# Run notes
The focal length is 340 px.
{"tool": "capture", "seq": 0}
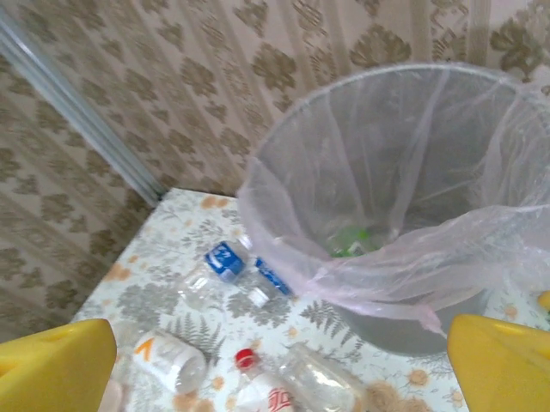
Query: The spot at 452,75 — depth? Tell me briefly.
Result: Maybe 33.8 centimetres.
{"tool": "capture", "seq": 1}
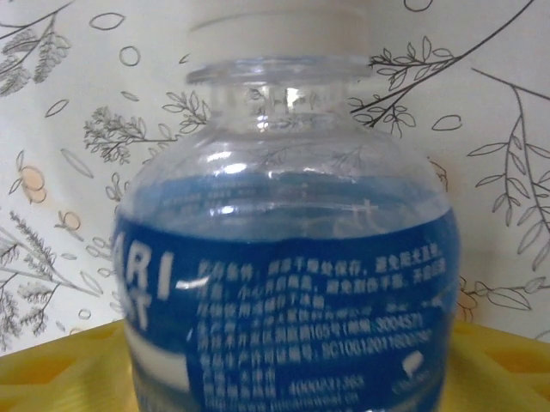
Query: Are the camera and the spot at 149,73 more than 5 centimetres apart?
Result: Yep.
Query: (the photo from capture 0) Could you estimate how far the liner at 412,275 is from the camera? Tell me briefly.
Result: 22.0 centimetres or so.
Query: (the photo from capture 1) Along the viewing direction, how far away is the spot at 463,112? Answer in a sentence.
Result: I'd say 8.3 centimetres.
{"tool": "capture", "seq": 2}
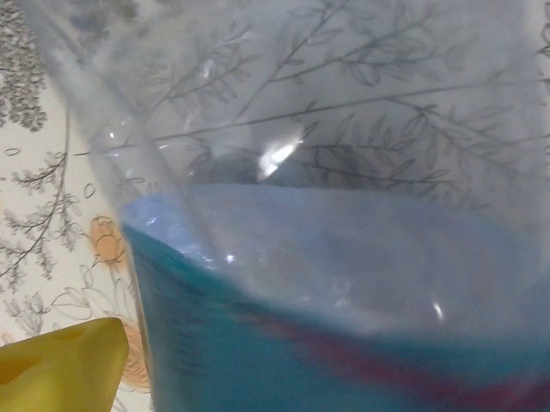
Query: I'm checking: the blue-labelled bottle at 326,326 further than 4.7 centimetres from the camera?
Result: Yep.
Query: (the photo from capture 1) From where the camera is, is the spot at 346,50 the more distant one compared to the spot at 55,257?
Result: Nope.
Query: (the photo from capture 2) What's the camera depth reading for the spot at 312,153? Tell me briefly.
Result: 8.8 centimetres, roughly.
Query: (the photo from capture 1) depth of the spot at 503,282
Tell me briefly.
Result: Depth: 9.4 centimetres.
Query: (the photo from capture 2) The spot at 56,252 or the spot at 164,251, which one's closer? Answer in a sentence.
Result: I'd say the spot at 164,251.
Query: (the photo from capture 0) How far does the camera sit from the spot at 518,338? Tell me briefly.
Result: 7.4 centimetres, roughly.
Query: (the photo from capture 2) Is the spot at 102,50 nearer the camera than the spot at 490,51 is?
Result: Nope.
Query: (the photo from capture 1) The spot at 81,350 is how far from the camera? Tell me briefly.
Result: Approximately 7.2 centimetres.
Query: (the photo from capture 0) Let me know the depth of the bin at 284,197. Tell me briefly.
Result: Close to 35.0 centimetres.
